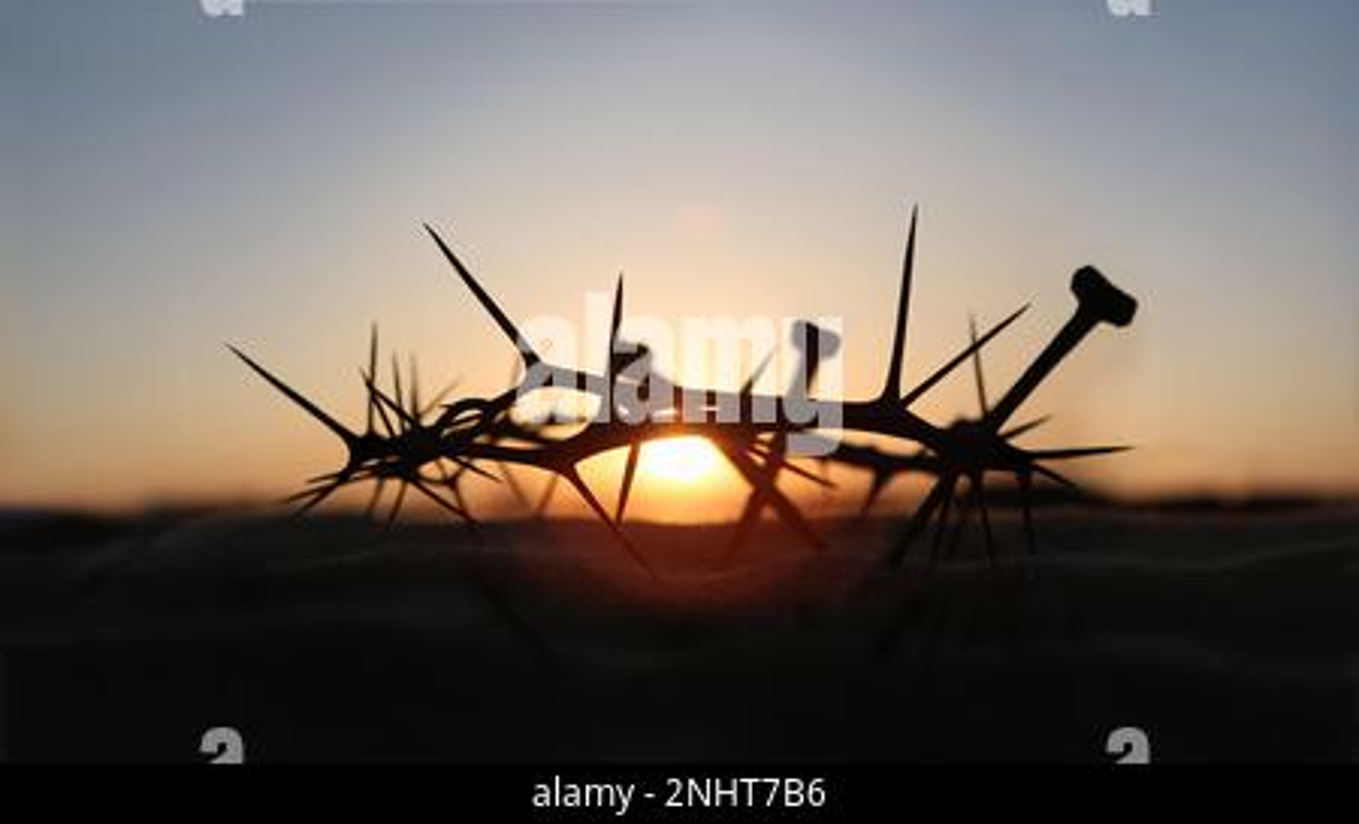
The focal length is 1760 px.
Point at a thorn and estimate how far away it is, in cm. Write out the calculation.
Location: (901, 315)
Edges: (889, 399), (916, 206)
Size in the image = sqrt((916 - 889)**2 + (399 - 206)**2) = 195 px
True size ~ 5.3 cm
Depth = focal length * true size / size in the image = 1760 * 5.3 / 195 = 47.8 cm
